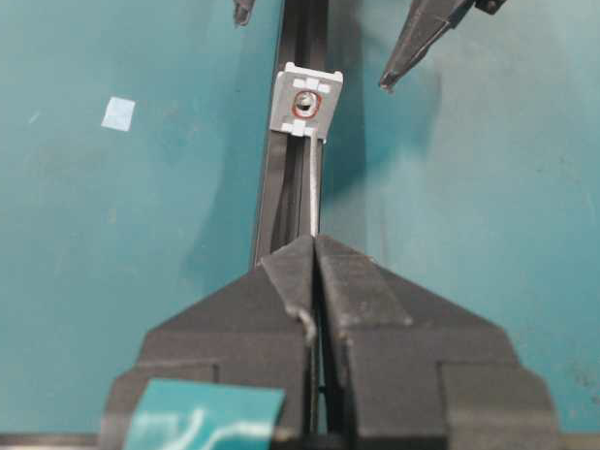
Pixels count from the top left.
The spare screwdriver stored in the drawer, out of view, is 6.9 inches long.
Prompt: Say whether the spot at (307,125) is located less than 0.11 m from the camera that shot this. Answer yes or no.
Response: no

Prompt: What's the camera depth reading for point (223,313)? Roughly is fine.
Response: 0.09 m

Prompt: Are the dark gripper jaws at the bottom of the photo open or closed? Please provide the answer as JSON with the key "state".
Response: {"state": "closed"}

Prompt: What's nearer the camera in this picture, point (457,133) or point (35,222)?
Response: point (35,222)

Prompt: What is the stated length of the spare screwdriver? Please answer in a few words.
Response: 6.9 inches

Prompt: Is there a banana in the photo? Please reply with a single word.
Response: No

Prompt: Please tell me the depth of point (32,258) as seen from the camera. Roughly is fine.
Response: 0.21 m

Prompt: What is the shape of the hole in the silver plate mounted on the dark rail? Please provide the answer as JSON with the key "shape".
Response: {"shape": "round"}

